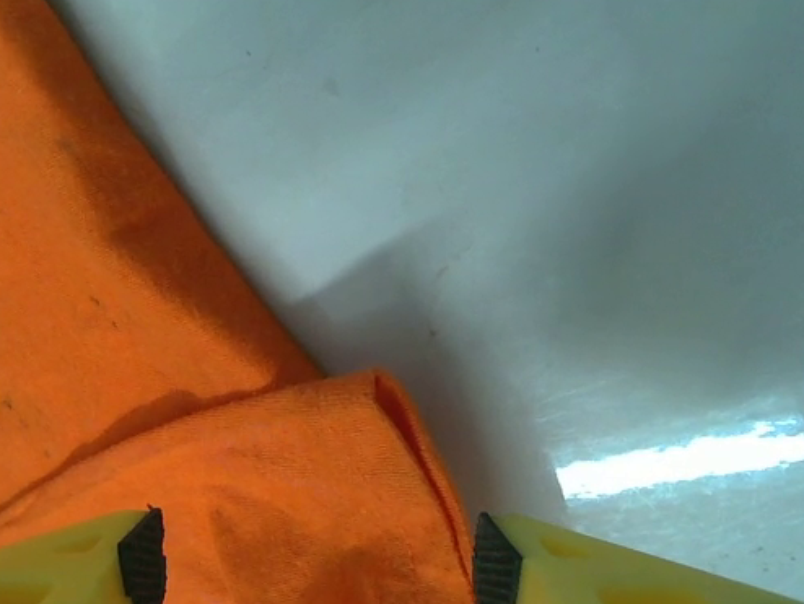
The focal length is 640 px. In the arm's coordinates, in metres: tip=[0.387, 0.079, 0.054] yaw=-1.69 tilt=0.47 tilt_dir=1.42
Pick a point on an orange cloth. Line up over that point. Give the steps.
Orange cloth: pixel (33, 350)
Where the gripper would land: (380, 454)
Error right in the picture ≈ -0.110 m
Error up in the picture ≈ -0.016 m, after correcting for the viewing angle (in raw pixels, the point is above the landing spot)
Picture right, in the arm's axes = (cos(yaw), sin(yaw)) = (cos(-1.69), sin(-1.69)) = (-0.119, -0.993)
Picture up, in the arm's axes = (-sin(yaw), cos(yaw)) = (0.993, -0.119)
Move = error right × picture right + error up × picture up = -0.110 × (-0.119, -0.993) + (-0.016) × (0.993, -0.119) = (-0.003, 0.111) m
Goal = tip + move = (0.387, 0.079) + (-0.003, 0.111) = (0.384, 0.190) m
Length of the move = √((-0.003)² + 0.111²) = 0.111 m
Already lined up (within 0.02 m)? 0.111 ≥ 0.02, so no
